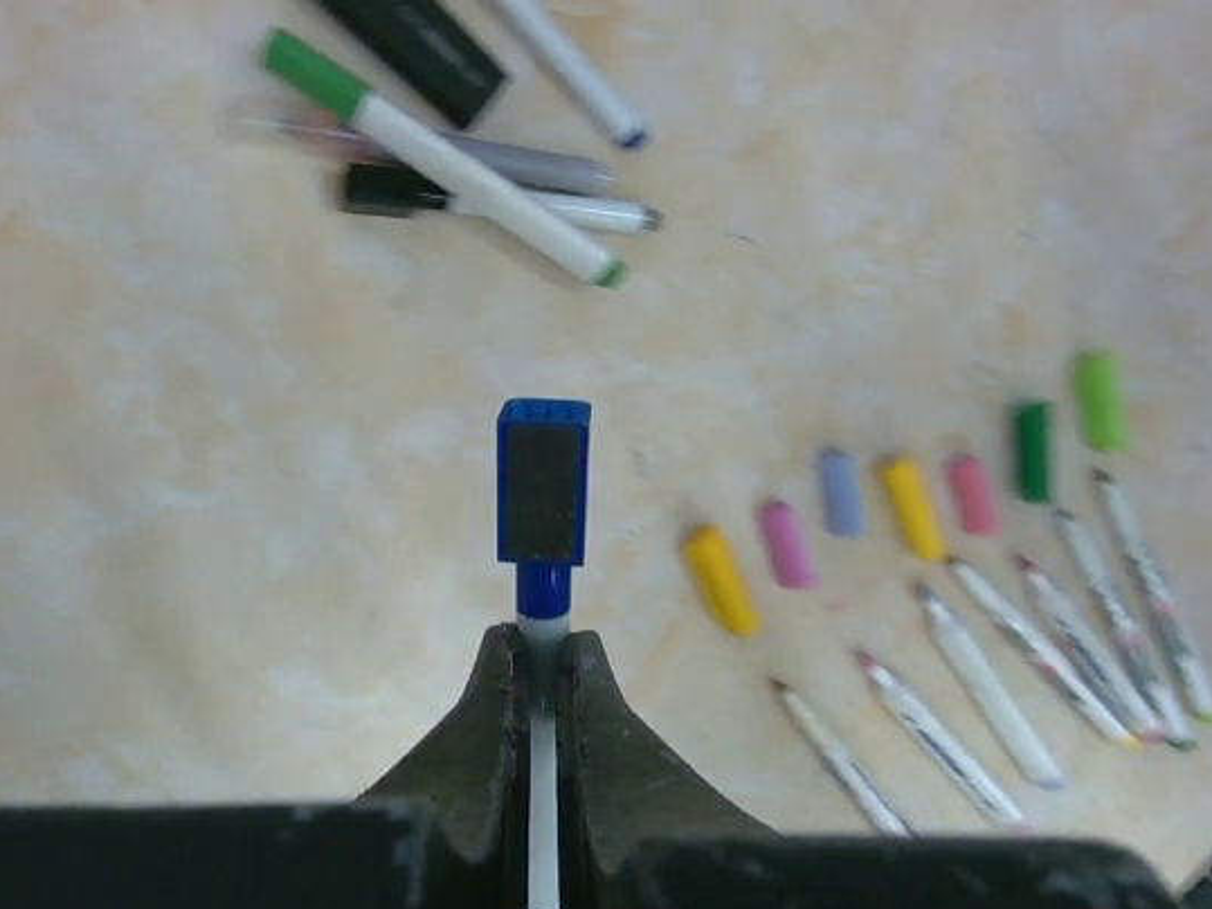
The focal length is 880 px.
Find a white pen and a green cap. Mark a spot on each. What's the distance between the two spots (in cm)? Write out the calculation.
White pen: at (952, 635), depth ≈ 34.5 cm
Green cap: at (306, 68), depth ≈ 24.4 cm
Gap in the image plane ≈ 28.3 cm
Depth gap = 34.5 - 24.4 = 10.1 cm
Total distance = √(gap in the image plane² + depth gap²) = √(28.3² + 10.1²) = 30.0 cm
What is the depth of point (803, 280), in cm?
32.2
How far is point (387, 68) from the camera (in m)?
0.271
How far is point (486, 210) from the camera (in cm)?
26.8
